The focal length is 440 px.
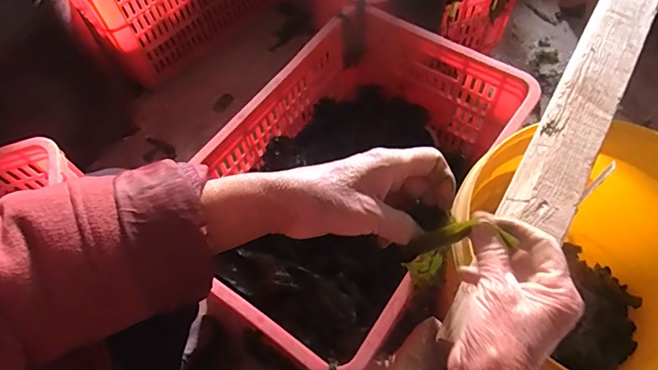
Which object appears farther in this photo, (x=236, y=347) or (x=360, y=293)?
(x=236, y=347)

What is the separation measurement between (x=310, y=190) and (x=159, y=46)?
89.1 cm

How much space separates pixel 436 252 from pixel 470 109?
446 millimetres

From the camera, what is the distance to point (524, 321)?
0.916ft

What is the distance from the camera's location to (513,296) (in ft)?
0.951

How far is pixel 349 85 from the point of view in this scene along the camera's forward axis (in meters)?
0.882

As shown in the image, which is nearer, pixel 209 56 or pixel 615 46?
pixel 615 46

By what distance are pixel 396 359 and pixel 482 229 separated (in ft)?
0.863

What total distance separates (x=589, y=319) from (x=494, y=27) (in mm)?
620

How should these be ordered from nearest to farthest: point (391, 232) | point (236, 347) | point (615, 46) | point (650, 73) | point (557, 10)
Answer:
point (391, 232), point (615, 46), point (236, 347), point (650, 73), point (557, 10)

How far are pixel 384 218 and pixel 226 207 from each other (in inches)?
4.40

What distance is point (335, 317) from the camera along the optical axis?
65.0 centimetres

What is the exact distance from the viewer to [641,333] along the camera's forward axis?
60.3cm

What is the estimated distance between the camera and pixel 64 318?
0.279 meters

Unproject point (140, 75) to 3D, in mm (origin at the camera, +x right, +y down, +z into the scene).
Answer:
(-441, -257, 1043)

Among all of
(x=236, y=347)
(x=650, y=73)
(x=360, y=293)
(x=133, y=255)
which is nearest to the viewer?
(x=133, y=255)

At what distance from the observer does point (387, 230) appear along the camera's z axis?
0.322 meters

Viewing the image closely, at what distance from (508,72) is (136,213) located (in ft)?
1.943

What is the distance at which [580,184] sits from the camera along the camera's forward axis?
42.8 centimetres

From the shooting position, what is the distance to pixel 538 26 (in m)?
1.144

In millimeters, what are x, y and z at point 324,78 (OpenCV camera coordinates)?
(-7, -195, 811)

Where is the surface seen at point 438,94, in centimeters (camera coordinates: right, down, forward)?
(20.2, -16.7, 81.4)

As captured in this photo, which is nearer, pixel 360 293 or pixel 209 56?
pixel 360 293
